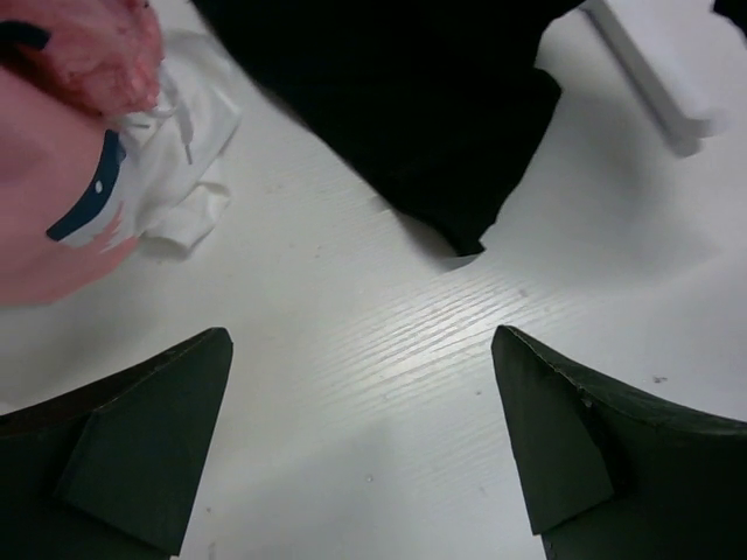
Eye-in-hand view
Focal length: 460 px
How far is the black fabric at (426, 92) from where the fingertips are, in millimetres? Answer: Distance from the claw tips to the black fabric at (426, 92) is estimated at 267mm.
